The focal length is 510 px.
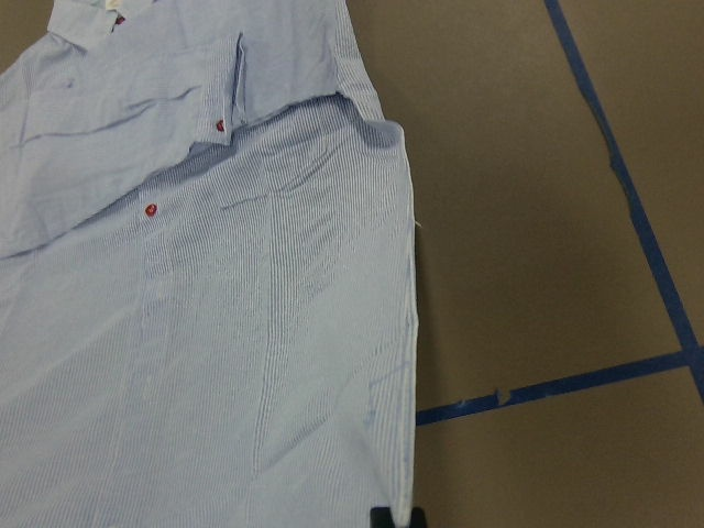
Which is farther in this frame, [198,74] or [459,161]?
[198,74]

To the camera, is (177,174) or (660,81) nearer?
(660,81)

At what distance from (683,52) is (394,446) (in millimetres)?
368

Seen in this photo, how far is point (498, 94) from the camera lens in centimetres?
41.3

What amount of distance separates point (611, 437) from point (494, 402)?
0.08 meters

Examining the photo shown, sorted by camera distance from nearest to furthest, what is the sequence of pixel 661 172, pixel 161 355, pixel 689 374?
pixel 689 374 < pixel 661 172 < pixel 161 355

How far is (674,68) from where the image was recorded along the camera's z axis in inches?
14.66

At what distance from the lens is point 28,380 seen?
1.556ft

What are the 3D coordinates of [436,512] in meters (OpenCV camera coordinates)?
(0.058, 0.176, 0.359)

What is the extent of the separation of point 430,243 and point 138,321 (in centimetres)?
26.4

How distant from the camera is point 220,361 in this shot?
0.40 meters

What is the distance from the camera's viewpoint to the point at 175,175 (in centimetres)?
47.4

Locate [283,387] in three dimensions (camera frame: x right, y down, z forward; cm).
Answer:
(-5.1, 9.1, 37.0)

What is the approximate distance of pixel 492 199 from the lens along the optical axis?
15.55 inches

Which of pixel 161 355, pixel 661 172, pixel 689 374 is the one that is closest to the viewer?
pixel 689 374

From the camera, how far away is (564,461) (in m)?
0.34

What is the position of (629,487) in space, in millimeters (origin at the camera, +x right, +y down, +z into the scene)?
(177, 145, 325)

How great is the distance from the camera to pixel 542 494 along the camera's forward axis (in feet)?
1.12

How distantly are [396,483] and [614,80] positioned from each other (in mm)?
351

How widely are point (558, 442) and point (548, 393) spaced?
3.3cm

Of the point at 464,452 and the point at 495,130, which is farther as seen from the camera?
the point at 495,130

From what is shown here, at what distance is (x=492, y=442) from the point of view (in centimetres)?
35.6

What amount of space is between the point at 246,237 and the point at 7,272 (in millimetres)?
295
